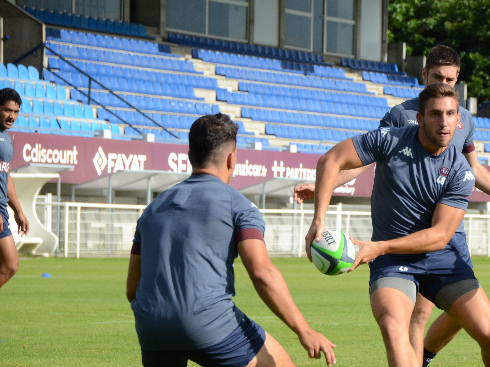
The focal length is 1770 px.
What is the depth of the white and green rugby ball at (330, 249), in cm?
949.2
